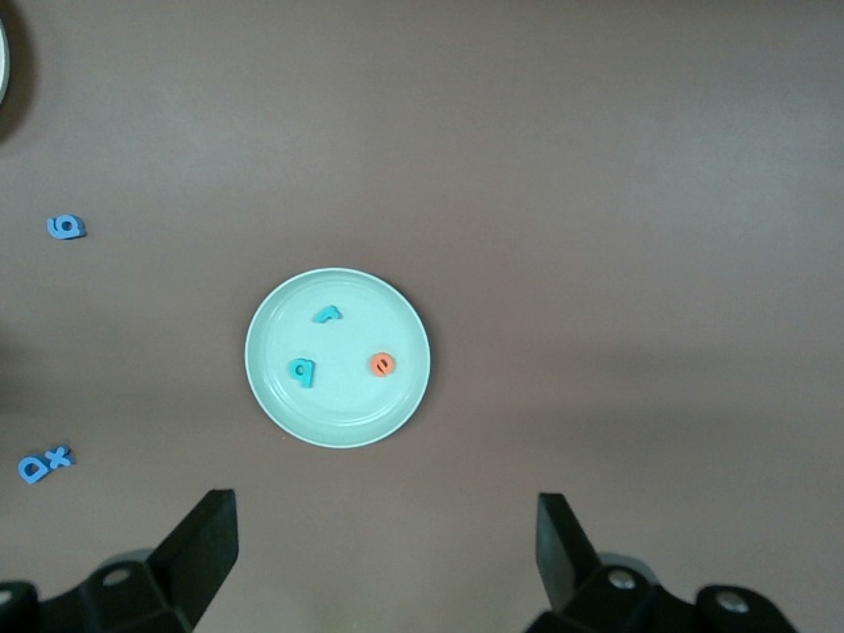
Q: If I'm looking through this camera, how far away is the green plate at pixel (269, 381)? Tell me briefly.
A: Roughly 565 millimeters.
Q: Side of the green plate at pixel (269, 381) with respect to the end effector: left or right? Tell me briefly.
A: Left, as far as I can tell.
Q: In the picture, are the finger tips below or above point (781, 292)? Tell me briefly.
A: In the picture, the finger tips are below point (781, 292).
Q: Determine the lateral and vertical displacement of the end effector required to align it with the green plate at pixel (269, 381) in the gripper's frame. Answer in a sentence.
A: Go 158 millimeters to the left and 57 millimeters down.
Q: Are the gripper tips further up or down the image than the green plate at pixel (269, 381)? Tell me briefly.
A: In the image, the gripper tips appear further down.
